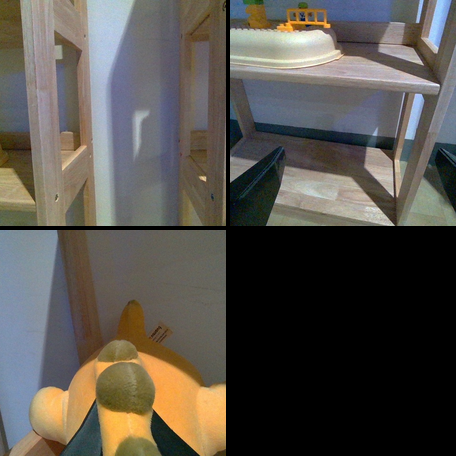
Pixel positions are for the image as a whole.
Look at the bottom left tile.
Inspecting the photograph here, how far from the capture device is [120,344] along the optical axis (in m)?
0.09

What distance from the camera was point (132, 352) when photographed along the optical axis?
88 millimetres

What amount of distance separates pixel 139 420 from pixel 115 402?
0.01 meters

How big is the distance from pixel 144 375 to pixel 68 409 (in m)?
0.09

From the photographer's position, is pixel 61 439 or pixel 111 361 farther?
pixel 61 439

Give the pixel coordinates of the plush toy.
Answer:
(138, 386)

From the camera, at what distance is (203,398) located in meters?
0.14

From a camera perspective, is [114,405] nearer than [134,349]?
Yes

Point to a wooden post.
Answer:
(83, 301)

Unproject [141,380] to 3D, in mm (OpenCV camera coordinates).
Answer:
(10, 13, 68)

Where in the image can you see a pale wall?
(175, 272)

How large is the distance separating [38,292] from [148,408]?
34.6 centimetres

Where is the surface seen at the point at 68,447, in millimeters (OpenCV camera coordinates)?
(-15, 35, 62)

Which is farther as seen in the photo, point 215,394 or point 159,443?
point 215,394

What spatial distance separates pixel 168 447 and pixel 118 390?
0.97 inches

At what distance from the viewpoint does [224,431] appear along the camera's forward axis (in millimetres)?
127

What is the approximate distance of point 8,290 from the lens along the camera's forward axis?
0.36 meters

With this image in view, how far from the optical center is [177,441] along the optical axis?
6.5 cm

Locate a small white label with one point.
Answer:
[159, 333]

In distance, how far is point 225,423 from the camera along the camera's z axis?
128 millimetres

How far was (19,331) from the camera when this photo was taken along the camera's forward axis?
0.38 meters
